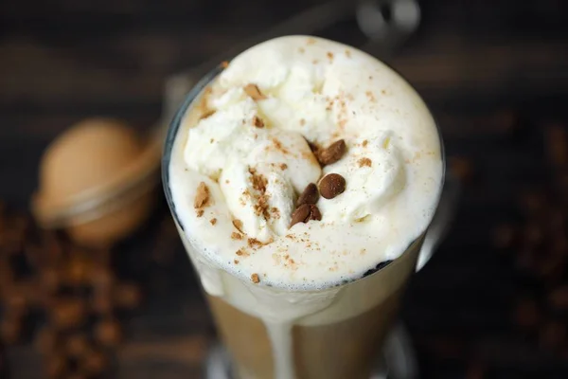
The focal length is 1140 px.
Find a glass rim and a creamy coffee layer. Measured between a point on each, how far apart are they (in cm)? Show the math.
Glass rim: at (196, 95), depth ≈ 32.5 cm
Creamy coffee layer: at (298, 150), depth ≈ 31.0 cm
Offset in the image plane ≈ 3.3 cm
Depth offset = 32.5 − 31.0 = 1.5 cm
Total distance = √(offset in the image plane² + depth offset²) = √(3.3² + 1.5²) = 3.6 cm
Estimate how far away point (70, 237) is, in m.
0.481
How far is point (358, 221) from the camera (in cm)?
30.1
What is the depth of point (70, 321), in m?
0.461
